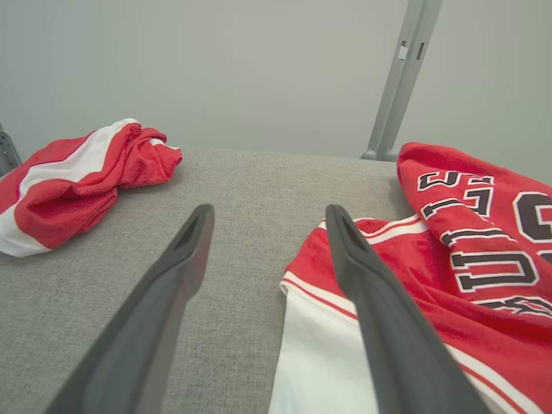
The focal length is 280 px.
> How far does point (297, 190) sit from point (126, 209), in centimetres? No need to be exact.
That's roughly 17 centimetres.
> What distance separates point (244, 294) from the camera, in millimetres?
Maybe 199 millimetres.
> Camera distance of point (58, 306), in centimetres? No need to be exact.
Maybe 18 centimetres.
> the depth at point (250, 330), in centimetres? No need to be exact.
The depth is 18 centimetres.
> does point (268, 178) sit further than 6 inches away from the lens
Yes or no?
Yes.
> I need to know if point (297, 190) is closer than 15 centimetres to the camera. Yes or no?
No.
